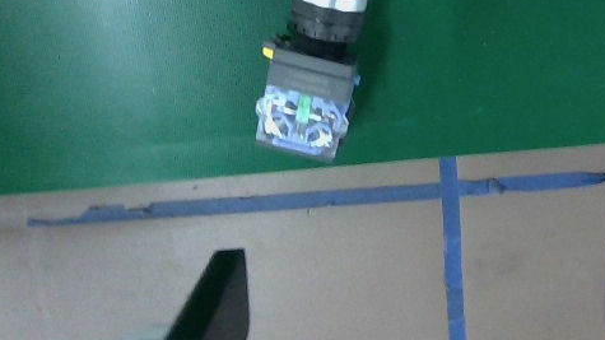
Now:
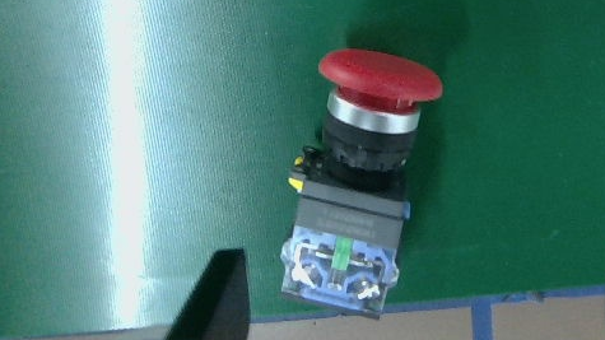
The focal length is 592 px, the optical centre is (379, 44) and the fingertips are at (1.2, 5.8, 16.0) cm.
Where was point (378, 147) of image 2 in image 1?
[332, 20]
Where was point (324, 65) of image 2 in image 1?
out of view
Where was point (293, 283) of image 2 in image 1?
[266, 134]
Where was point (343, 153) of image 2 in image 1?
[304, 26]
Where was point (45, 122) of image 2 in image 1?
[46, 16]
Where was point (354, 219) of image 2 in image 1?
[313, 79]
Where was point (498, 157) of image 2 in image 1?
[436, 46]
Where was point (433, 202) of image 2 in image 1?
[382, 82]
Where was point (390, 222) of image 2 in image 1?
[342, 82]
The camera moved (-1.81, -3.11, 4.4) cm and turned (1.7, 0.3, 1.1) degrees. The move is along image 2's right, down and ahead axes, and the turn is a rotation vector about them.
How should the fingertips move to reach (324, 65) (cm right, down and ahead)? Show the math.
In image 1: out of view, so can't triangulate
Depth ≈ 18.9 cm
Right of the camera = (x - centre x) · depth / focal length = (324 - 379) · 18.9 / 592 = -1.8 cm
Down from the camera = (y - centre y) · depth / focal length = (65 - 44) · 18.9 / 592 = 0.7 cm
From the fingertips = (right, down, depth) - fingertips = (-1.8, 0.7, 18.9) - (1.2, 5.8, 16.0) = (-3.0, -5.1, 2.9) cm
If I closed now, would that point be between the fingertips? no
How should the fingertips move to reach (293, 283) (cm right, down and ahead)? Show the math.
In image 1: (266, 134)
Lens distortion: small
With the camera's turn undone = (266, 134) rotated by (-1.7, -0.3, -1.1) degrees = (264, 154)
Parallax in y = 154 - 283 = -129 px
Pixels from centre = 154 - 44 = 110 px
Depth = (focal length · move down - pixels from centre · move ahead) / parallax = (592 · (-3.11) - 110 · 4.4) / (-129) = (-1841.12 - 484) / (-129) = -2325.12 / (-129) = 18.0 cm
Right of the camera = (x - centre x) · depth / focal length = (293 - 379) · 18.0 / 592 = -2.6 cm
Down from the camera = (y - centre y) · depth / focal length = (283 - 44) · 18.0 / 592 = 7.3 cm
From the fingertips = (right, down, depth) - fingertips = (-2.6, 7.3, 18.0) - (1.2, 5.8, 16.0) = (-3.8, 1.5, 2.0) cm
If I closed now, would that point be between the fingertips? no
